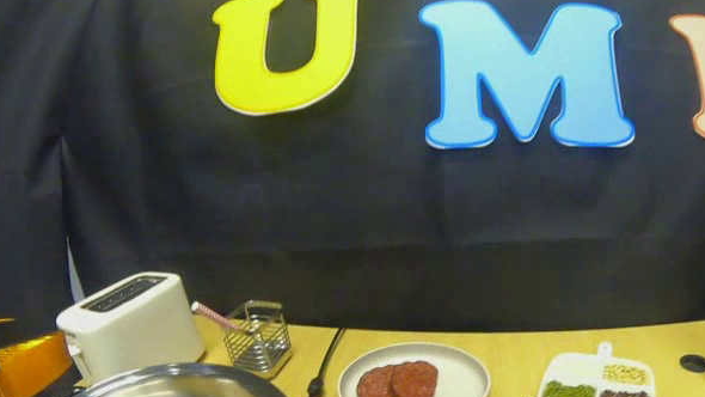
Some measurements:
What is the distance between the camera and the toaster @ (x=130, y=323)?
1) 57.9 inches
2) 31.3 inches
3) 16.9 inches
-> 3
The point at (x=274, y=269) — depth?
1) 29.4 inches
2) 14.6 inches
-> 1
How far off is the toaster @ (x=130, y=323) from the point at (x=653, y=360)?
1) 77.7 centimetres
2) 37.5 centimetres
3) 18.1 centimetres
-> 1
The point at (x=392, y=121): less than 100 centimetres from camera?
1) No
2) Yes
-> 2
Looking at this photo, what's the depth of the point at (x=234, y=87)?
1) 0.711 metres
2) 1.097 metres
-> 1
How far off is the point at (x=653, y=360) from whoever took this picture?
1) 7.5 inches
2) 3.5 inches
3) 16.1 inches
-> 3
